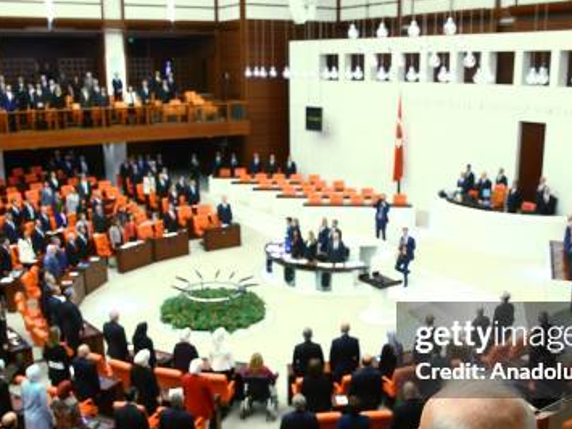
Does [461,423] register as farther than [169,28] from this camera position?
No

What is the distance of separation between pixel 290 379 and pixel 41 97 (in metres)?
15.7

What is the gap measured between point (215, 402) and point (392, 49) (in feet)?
50.0

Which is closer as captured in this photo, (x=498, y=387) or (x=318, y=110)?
(x=498, y=387)

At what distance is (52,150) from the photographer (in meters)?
25.6

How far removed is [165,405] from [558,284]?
28.4 feet

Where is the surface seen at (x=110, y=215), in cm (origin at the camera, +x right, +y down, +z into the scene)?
(-464, 3, 1732)

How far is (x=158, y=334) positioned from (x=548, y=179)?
34.8 feet

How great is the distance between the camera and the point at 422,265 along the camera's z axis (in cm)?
1561

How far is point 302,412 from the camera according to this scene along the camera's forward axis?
261 inches

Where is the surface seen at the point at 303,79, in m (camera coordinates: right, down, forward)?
(0.69, -5.11, 24.85)

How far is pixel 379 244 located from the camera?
51.9 ft

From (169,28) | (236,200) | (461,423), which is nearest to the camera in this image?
(461,423)

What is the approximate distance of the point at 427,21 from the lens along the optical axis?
21.8 metres

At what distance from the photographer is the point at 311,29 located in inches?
1027

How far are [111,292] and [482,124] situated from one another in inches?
428

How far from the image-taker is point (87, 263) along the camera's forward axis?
46.3 feet

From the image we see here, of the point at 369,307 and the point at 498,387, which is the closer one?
the point at 498,387

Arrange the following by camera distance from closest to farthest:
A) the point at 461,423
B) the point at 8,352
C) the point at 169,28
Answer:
1. the point at 461,423
2. the point at 8,352
3. the point at 169,28

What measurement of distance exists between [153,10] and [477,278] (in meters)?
16.9

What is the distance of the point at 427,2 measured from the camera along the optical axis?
21772 mm

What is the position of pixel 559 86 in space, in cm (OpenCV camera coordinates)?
(678, -316, 1592)

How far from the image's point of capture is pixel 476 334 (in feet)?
27.4
